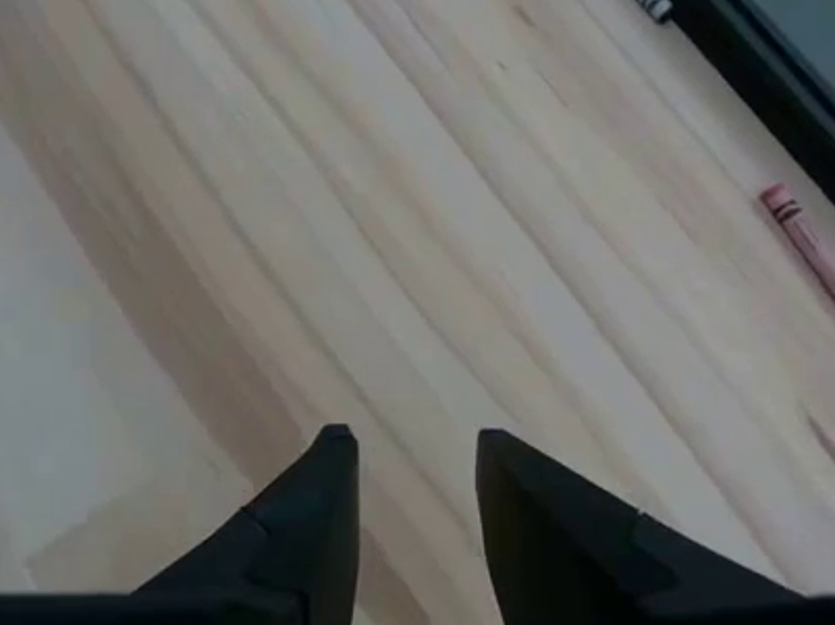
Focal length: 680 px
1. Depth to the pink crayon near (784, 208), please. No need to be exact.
28 centimeters
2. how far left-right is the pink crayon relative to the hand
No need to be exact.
17 centimeters to the right
